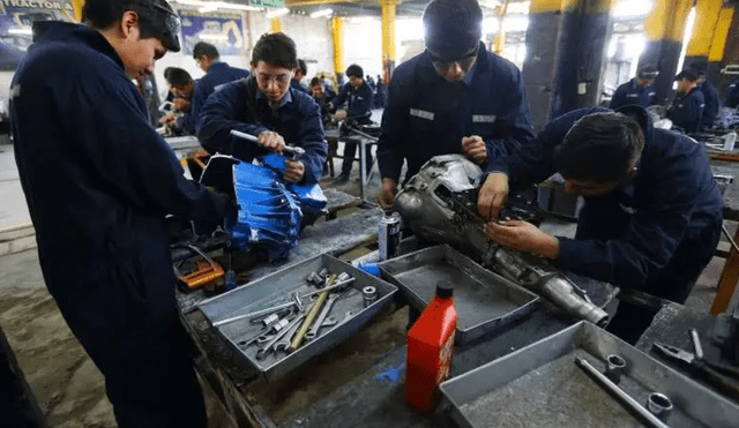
**Question:** Along the viewing direction, how far away is the metal engine part near (465, 233) in mm? No need to be exact.
**Answer:** 1268

**Question:** how far is it the black spray can near (389, 234) to the metal engine part near (465, 233)
Use mm. No need to be exact.
**Answer:** 211

**Question:** Tell me how far into the scene pixel (56, 68) sits, measured from the camera. Use mm. No need to be exact.
**Answer:** 928

**Question:** From where the camera stands, is the red oil bottle or pixel (35, 367) closer?
**Answer:** red oil bottle

